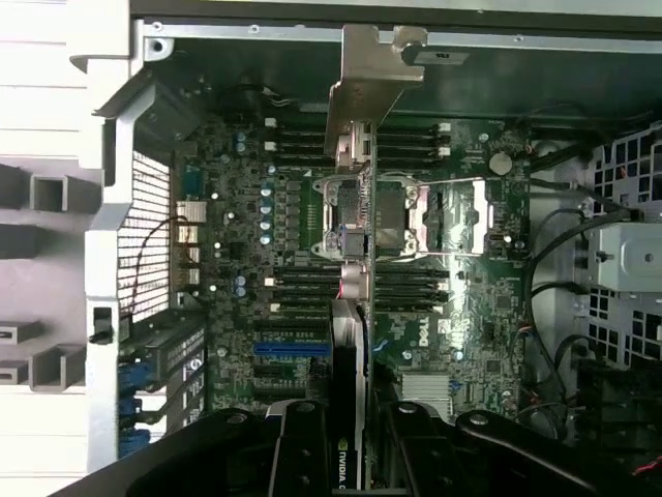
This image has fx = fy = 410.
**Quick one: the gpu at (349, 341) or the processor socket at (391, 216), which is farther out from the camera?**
processor socket

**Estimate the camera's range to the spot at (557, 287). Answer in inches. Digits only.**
14.8

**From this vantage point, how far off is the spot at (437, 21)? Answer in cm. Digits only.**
20.8

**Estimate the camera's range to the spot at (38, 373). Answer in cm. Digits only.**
34.0

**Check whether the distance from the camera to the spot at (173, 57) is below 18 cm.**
Nope.

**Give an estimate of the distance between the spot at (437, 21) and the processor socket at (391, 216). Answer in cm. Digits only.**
17.5

